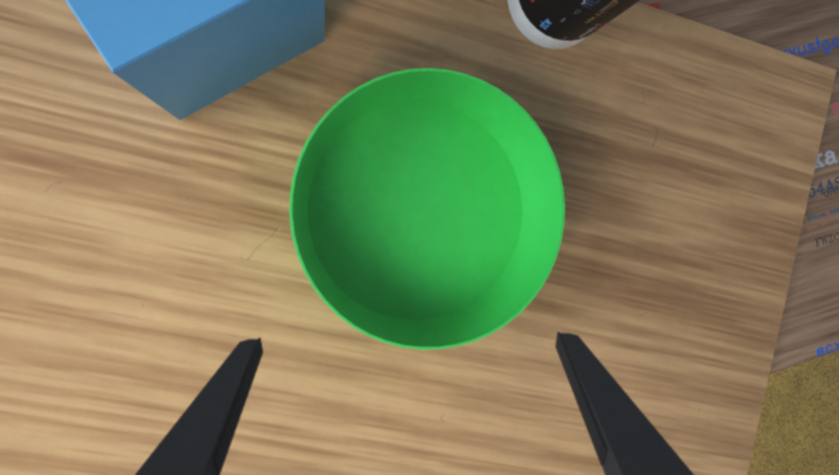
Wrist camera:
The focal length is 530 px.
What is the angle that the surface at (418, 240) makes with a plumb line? 90°
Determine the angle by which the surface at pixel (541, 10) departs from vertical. 0°
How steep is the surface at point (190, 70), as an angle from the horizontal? 90°
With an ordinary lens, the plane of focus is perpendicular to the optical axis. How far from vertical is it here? 79°
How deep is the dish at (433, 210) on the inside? 0.040 metres
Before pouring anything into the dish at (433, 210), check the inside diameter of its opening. 0.135 metres
